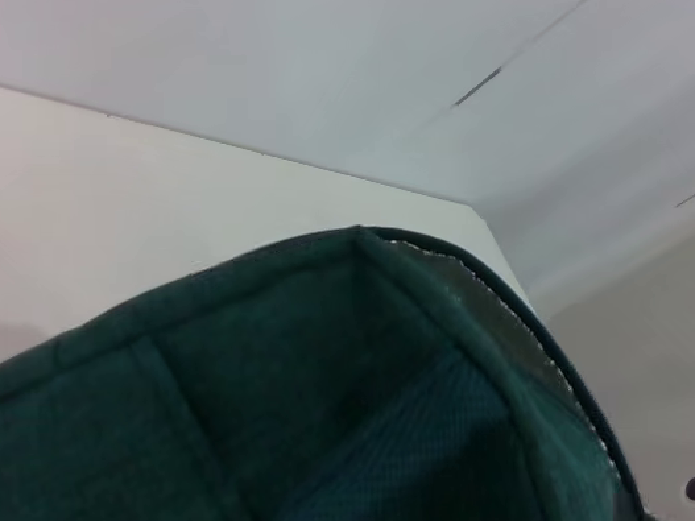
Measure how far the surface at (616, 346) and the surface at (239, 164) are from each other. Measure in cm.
about 117.5 centimeters
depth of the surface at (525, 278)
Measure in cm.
about 126.6 centimeters
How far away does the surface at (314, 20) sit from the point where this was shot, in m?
about 0.467 meters
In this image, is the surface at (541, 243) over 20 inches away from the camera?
yes
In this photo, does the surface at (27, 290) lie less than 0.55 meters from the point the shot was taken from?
yes
